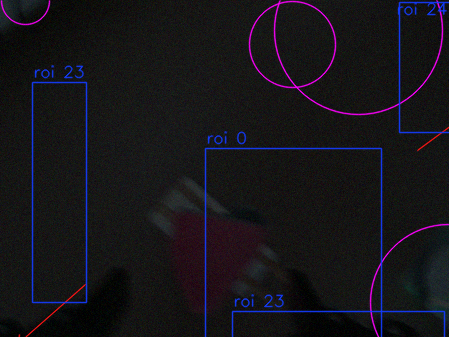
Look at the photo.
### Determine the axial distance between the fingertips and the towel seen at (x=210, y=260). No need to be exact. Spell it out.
One hundred seventy-three millimetres.

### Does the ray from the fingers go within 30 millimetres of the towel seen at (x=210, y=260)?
No.

